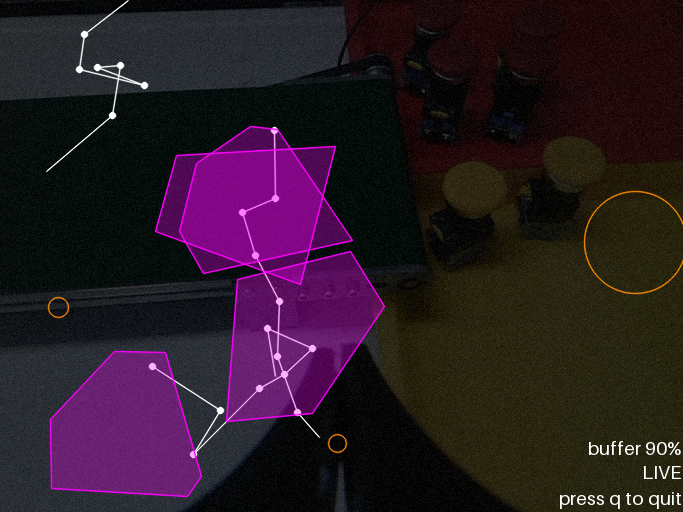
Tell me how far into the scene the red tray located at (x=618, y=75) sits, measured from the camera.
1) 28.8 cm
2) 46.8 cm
2)
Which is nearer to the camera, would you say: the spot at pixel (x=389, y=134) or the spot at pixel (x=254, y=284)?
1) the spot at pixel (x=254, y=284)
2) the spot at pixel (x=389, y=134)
1)
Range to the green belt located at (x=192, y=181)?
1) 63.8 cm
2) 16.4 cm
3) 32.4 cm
3)
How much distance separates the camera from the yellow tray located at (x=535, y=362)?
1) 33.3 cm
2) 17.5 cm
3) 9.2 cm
1)
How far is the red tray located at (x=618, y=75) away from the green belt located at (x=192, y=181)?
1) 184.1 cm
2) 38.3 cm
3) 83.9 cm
2)
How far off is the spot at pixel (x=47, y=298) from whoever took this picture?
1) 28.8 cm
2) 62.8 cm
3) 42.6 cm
1)
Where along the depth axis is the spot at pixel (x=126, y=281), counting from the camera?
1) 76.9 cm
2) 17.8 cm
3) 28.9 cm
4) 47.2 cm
3)
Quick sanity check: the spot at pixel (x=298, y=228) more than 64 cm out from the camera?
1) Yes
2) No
2)
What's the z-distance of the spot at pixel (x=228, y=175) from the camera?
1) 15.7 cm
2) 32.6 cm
2)
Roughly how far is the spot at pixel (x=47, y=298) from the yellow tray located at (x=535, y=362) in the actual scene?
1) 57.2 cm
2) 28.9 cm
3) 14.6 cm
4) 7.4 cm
2)
